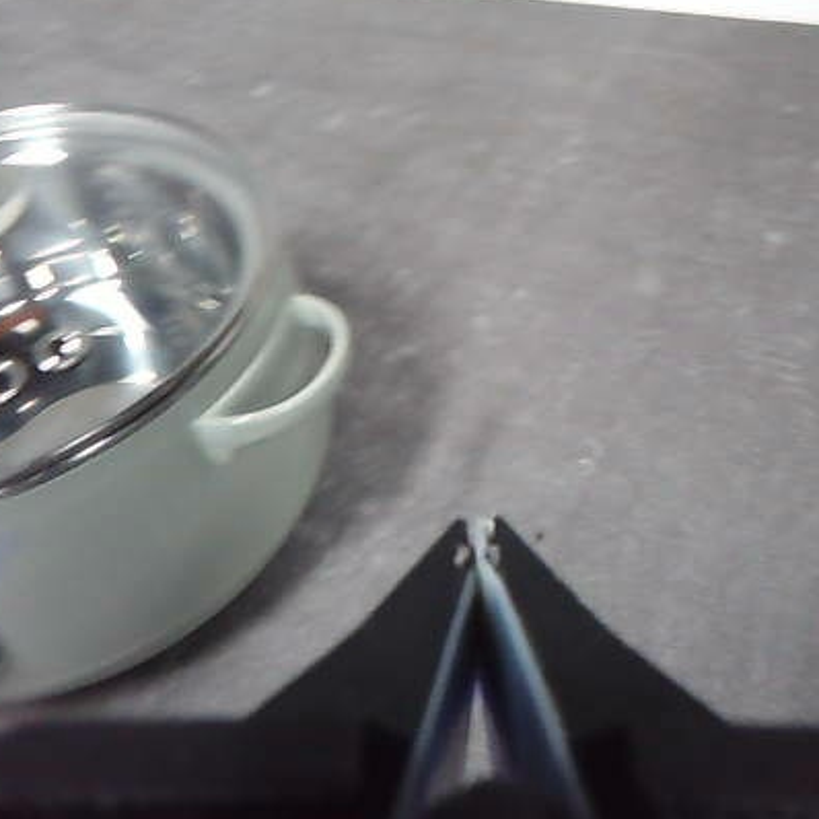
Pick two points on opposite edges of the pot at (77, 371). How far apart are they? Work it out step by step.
Actual span: about 25.6 cm
Opposite edges: (77, 108), (77, 684)
Span in the image = 684 - 108 = 576 px
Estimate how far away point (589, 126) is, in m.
0.657
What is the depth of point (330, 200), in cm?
61.8
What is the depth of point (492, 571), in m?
0.111
